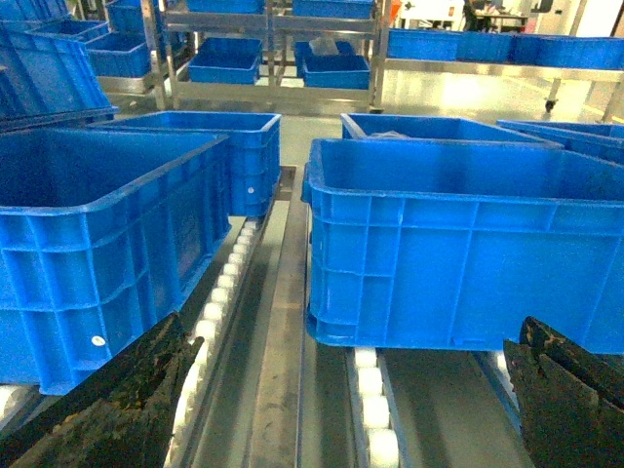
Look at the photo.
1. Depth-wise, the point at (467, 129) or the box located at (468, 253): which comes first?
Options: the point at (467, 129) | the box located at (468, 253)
the box located at (468, 253)
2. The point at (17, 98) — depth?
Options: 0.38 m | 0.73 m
0.73 m
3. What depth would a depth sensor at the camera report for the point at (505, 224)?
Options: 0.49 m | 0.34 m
0.34 m
